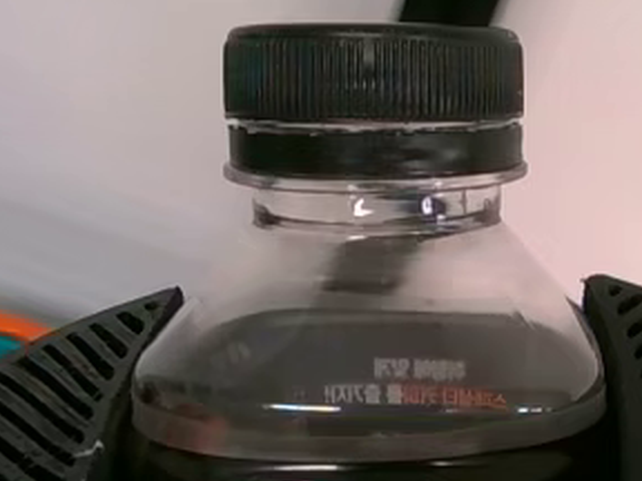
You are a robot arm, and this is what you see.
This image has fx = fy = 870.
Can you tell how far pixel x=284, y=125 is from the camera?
0.101 meters
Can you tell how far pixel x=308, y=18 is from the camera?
0.403 meters
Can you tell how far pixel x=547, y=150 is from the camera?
0.412 meters
